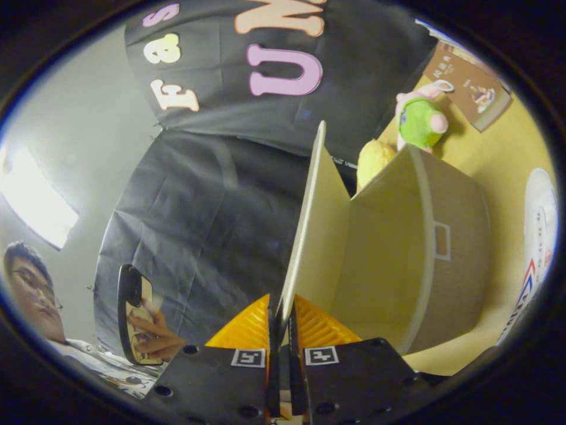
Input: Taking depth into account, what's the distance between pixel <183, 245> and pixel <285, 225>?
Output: around 503 millimetres
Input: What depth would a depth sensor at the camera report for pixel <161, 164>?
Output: around 1010 millimetres
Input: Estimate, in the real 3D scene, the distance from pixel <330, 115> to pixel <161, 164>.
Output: around 1017 millimetres
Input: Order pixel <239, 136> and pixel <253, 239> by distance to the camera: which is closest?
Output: pixel <253, 239>
